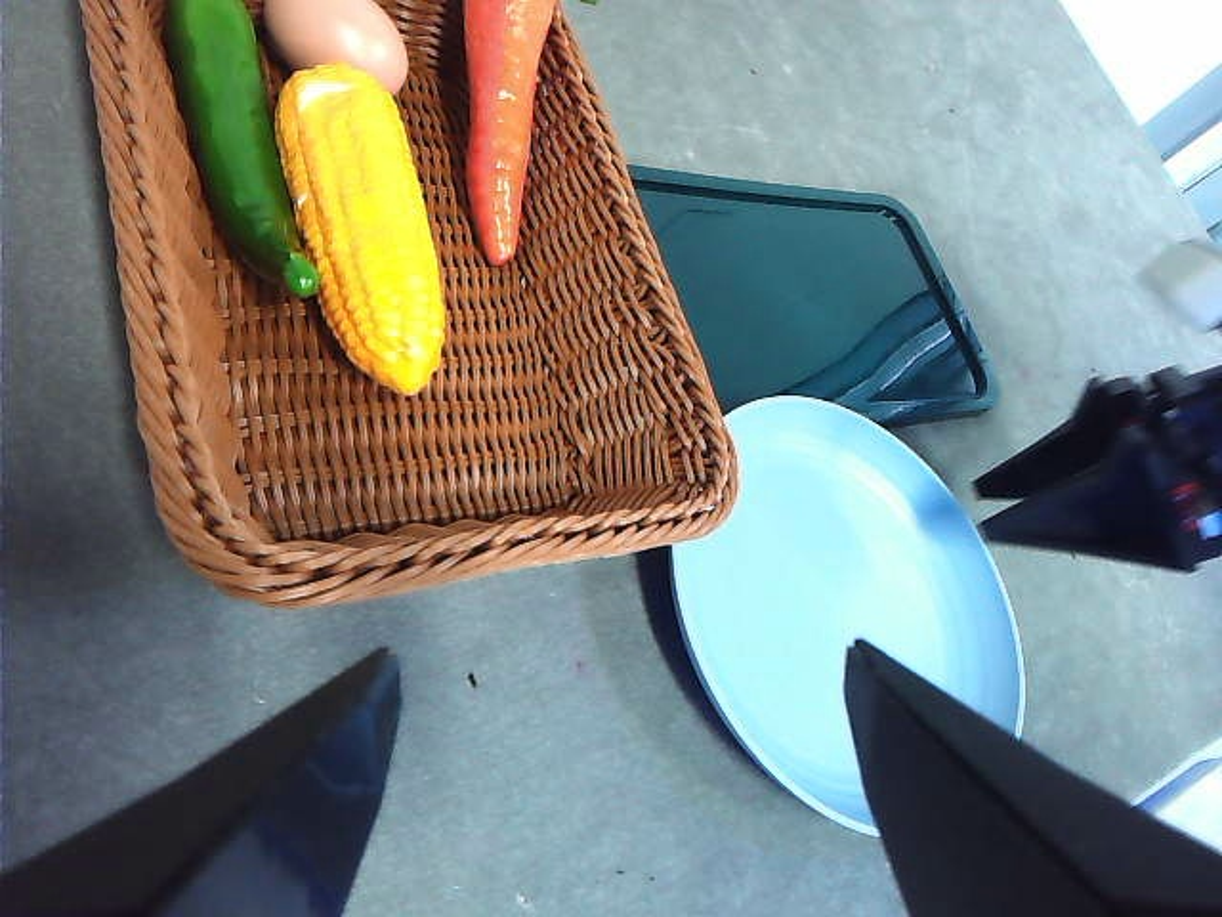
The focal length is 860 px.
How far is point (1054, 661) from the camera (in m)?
0.479
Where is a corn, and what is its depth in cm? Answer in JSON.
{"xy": [365, 218], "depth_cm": 30.4}
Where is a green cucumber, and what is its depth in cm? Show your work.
Location: (235, 134)
Opposite edges: (197, 159), (273, 140)
Size in the image = sqrt((273 - 197)**2 + (159 - 140)**2) = 78 px
Actual size ~ 2.7 cm
Depth = focal length * actual size / size in the image = 860 * 2.7 / 78 = 29.8 cm
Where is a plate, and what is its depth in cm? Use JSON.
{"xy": [841, 595], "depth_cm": 41.8}
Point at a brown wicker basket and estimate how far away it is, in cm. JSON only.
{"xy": [575, 409], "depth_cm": 36.5}
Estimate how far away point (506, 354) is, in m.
0.369
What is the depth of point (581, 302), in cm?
37.2
